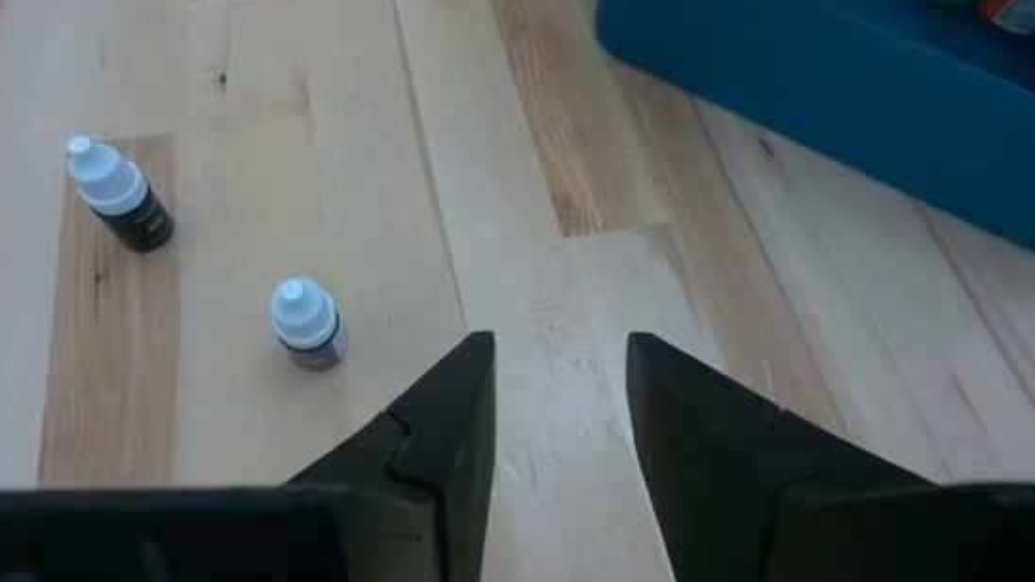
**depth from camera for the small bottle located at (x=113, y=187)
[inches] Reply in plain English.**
The estimated depth of the small bottle located at (x=113, y=187) from the camera is 7.3 inches.

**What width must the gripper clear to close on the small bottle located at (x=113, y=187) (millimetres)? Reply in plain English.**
The width across the small bottle located at (x=113, y=187) works out to 18 millimetres.

